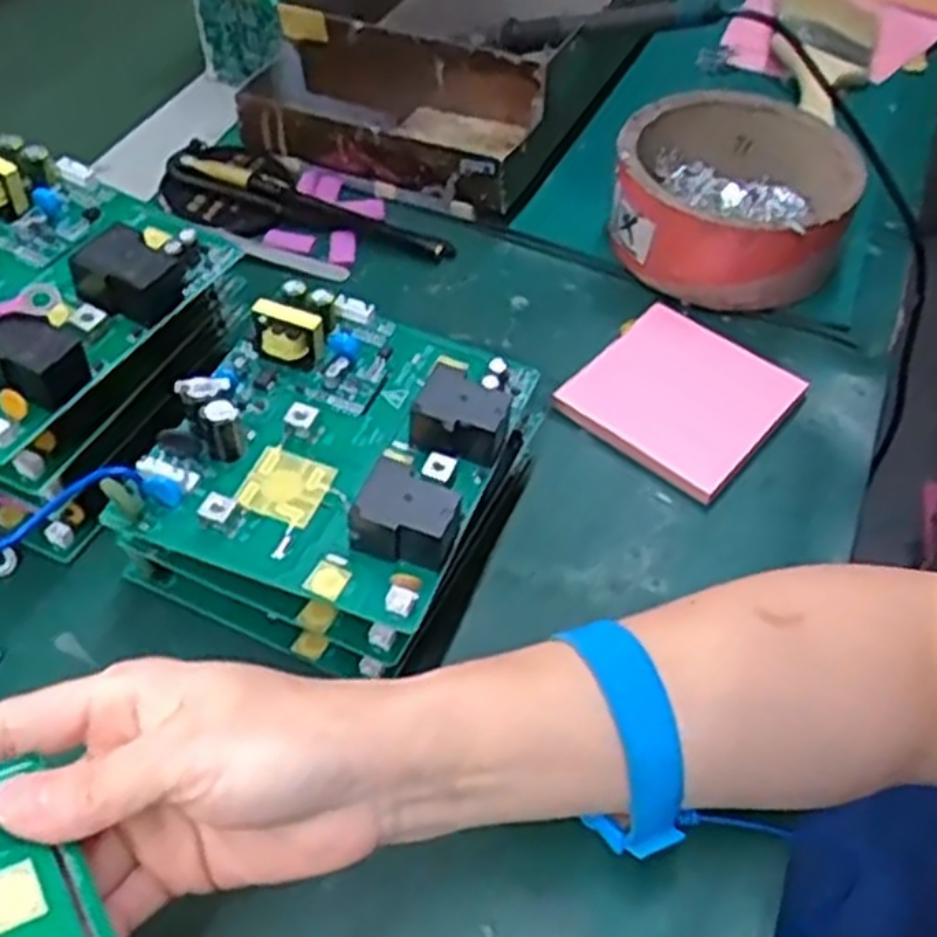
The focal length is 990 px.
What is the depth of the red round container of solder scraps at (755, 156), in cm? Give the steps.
Opposite edges: (612, 193), (863, 193)
True size ≈ 13.1 cm
Apparent size = 863 − 612 = 251 px
Distance from the camera = focal length × true size ÷ apparent size = 990 × 13.1 ÷ 251 = 51.7 cm
